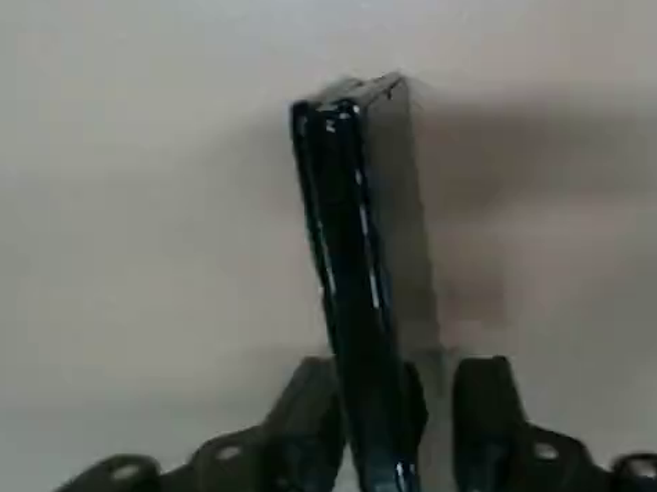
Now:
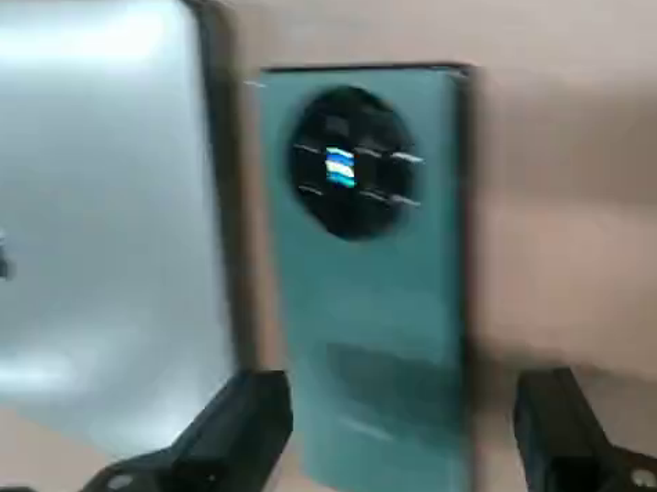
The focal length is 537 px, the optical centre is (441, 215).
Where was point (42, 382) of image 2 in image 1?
out of view
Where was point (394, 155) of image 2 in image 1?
out of view
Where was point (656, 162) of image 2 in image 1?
out of view
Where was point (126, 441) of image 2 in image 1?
out of view
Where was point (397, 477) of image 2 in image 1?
out of view
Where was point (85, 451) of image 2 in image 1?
out of view
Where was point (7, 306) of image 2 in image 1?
out of view
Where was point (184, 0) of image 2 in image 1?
out of view
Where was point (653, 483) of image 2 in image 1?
on the gripper
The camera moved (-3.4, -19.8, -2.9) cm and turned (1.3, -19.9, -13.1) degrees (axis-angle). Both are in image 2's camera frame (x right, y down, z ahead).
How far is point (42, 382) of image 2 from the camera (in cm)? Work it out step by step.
In image 1: out of view, so can't triangulate
Depth ≈ 27.0 cm
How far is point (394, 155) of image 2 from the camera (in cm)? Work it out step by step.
In image 1: out of view, so can't triangulate
Depth ≈ 15.1 cm
